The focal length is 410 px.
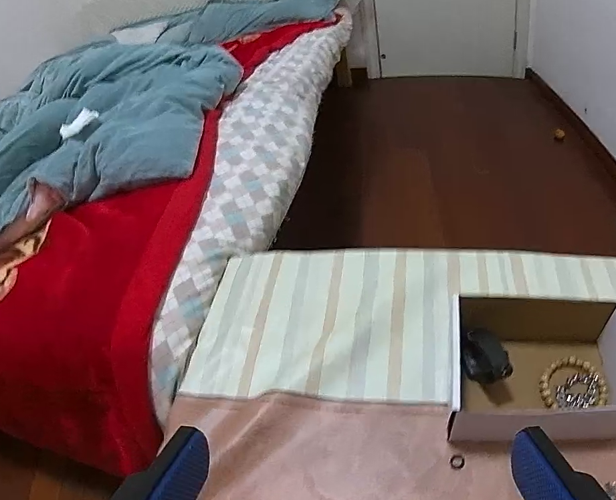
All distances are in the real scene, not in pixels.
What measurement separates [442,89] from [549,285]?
189.1cm

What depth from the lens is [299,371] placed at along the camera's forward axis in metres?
0.399

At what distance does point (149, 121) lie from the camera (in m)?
0.706

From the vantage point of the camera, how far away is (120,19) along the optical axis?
196.2cm

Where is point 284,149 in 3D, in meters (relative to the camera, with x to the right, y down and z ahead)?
(-0.047, -0.195, 0.778)

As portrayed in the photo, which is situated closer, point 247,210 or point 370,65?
point 247,210

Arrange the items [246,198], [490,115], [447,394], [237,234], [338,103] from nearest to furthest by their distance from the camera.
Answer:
[447,394] < [237,234] < [246,198] < [490,115] < [338,103]

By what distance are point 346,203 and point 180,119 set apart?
74.5cm

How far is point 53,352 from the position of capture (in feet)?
1.462

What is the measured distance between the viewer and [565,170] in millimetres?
1338

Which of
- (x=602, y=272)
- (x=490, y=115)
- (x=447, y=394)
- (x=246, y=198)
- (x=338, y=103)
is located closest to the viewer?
(x=447, y=394)

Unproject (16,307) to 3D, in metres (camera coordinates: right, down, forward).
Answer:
(-0.450, 0.066, 0.509)

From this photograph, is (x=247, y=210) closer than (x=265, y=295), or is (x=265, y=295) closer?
(x=265, y=295)

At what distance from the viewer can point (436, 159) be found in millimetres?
1486

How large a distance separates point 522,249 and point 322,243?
0.593 metres

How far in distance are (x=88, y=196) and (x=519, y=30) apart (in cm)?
227.9

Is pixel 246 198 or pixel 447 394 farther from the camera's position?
pixel 246 198

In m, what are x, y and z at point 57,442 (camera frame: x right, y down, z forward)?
(-0.435, 0.297, 0.543)

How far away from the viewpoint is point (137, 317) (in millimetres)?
442

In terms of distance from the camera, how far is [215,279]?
52.3 cm

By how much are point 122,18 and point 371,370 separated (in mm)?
2471

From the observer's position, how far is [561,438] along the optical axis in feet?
0.945

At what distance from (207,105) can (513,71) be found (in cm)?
203.0
